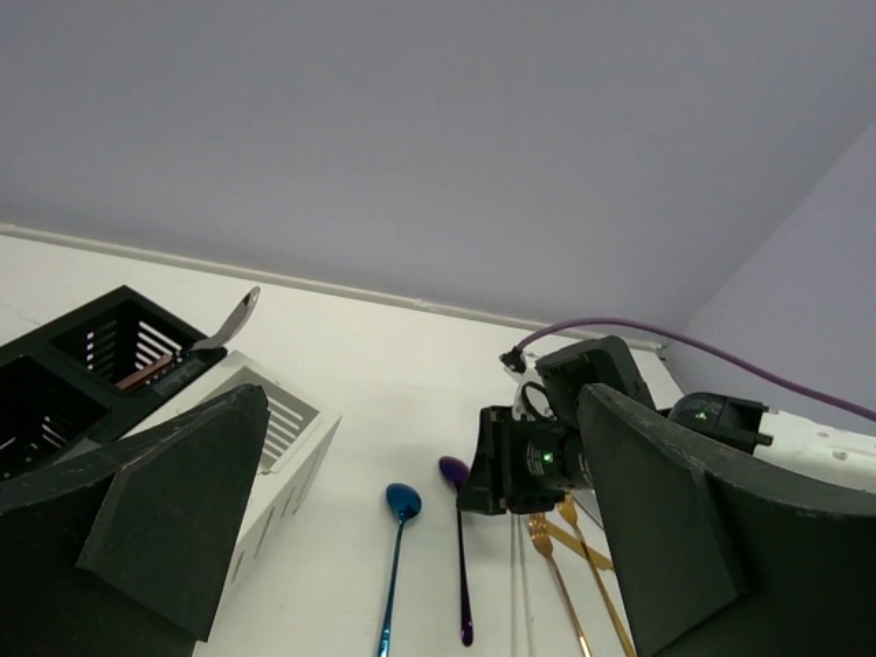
The distance from the camera to the handle located at (467,633) comes out to 48.1 cm.
For the fingers to line up with the spoon located at (403,498), the hand should shift 3.4 cm left.
Relative to the camera, the spoon located at (403,498) sits at a depth of 55.3 cm.
